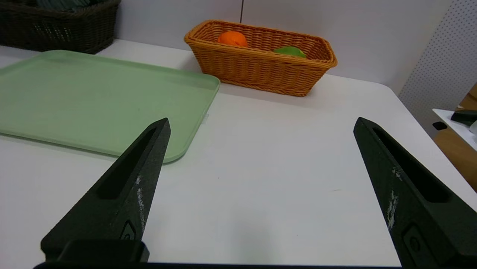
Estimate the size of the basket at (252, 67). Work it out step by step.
Actual span ≈ 25.8 cm
Edge pixels: (190, 46), (328, 69)
Apparent span = √((328 − 190)² + (69 − 46)²) = 140 px
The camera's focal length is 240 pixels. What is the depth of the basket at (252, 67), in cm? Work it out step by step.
Distance = focal length × actual span / apparent span = 240 × 25.8 / 140 = 44.2 cm
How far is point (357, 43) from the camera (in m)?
0.583
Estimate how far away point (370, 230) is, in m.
0.263
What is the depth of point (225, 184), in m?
0.289
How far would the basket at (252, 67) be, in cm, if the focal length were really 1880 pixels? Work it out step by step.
Distance = focal length × actual span / apparent span = 1880 × 25.8 / 140 = 346.5 cm
